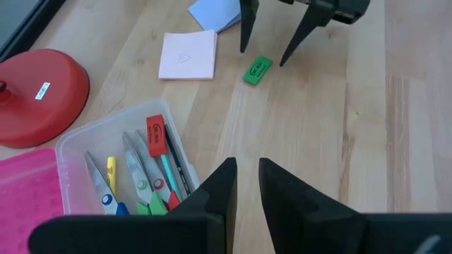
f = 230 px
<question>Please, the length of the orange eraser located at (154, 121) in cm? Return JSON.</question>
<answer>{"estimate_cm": 4.9}</answer>
